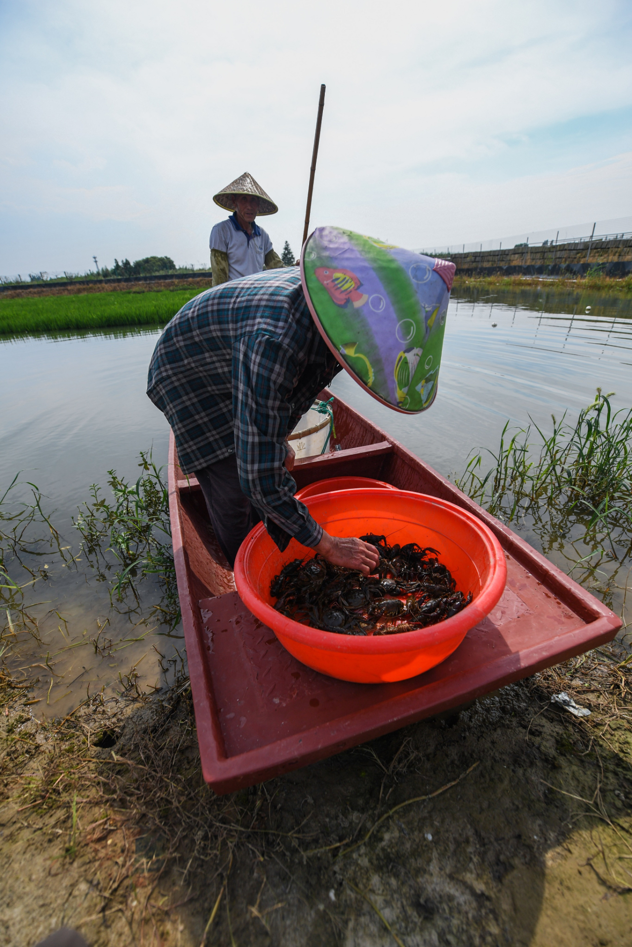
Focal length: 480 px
What's the overall length of the boat seat plank?
[a] 5.5 ft
[b] 2.8 ft
=> b
Quick check: the colorful conical hat at 380,313 wider than 0.68 ft?
[a] No
[b] Yes
=> b
